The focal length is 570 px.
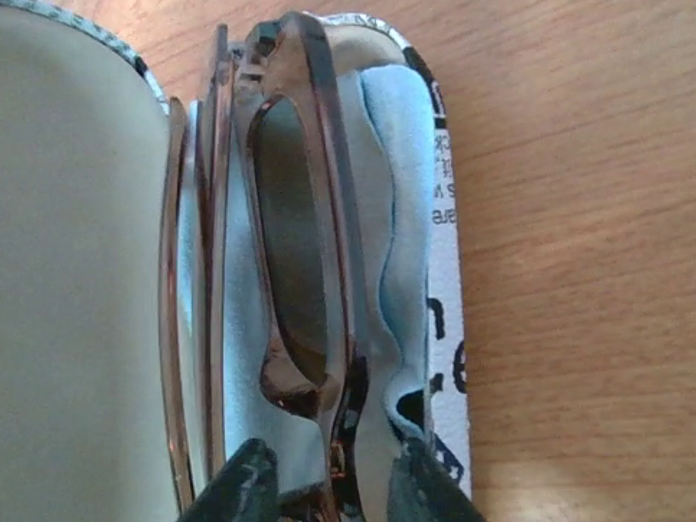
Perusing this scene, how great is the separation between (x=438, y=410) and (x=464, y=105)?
0.056 metres

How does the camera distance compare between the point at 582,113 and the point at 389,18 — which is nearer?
the point at 582,113

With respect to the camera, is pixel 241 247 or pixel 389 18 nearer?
pixel 241 247

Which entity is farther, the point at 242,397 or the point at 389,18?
the point at 389,18

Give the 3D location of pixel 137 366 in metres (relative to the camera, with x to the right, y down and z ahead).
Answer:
(-0.036, 0.018, 0.095)

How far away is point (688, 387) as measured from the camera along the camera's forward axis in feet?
0.285

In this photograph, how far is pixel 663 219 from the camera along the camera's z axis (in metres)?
0.089

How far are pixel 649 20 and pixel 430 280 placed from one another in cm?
5.3

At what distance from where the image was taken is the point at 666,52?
0.088 m

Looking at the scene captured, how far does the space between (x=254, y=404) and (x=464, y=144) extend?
60 mm

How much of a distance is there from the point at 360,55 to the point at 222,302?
4.7 centimetres

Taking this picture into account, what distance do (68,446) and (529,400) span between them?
0.251ft

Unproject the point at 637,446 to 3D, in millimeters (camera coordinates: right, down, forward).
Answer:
(46, 30, 91)

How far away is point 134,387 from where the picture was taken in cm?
9.4

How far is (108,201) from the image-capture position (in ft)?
0.306

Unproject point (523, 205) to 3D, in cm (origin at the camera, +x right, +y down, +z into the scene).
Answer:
(3.1, -1.0, 10.1)

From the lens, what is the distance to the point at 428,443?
0.301ft

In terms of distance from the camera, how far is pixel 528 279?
3.96 inches

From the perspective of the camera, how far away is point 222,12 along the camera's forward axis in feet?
0.465

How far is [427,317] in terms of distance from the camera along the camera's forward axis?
0.091 m
